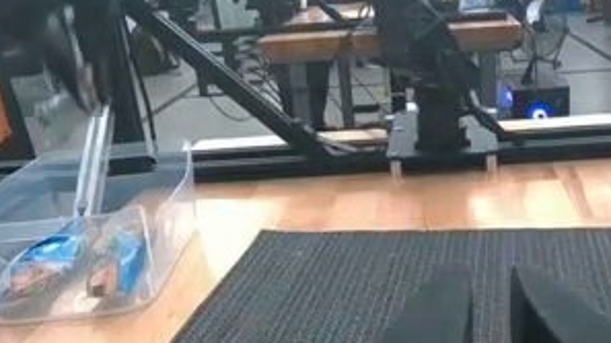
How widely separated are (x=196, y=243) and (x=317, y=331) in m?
0.21

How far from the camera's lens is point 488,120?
760 mm

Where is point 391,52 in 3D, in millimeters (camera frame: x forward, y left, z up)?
(709, -94, 127)

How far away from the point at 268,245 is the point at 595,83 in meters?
3.61

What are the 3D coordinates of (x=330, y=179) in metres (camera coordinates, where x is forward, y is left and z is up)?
(0.761, -0.031, -0.009)

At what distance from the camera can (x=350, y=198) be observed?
27.62 inches

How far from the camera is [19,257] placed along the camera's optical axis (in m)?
0.52

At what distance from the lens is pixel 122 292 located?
1.735ft

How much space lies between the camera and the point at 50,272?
1.720 feet

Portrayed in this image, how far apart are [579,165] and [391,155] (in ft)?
0.68

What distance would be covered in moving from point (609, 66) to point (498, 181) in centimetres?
378.9

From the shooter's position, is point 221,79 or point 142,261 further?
point 221,79

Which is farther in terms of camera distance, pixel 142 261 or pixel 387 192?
pixel 387 192

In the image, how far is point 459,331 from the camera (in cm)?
7.6

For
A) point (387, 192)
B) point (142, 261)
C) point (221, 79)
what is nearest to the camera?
point (142, 261)

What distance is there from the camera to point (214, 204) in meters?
0.74

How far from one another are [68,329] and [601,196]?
471mm

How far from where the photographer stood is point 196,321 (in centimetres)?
49.8

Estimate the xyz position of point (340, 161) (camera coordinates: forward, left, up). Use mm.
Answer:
(774, -44, 12)

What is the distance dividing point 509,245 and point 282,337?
0.21 m

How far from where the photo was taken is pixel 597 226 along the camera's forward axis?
0.55m

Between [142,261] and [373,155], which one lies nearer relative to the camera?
[142,261]

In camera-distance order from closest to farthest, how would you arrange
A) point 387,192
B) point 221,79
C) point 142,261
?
point 142,261 → point 387,192 → point 221,79
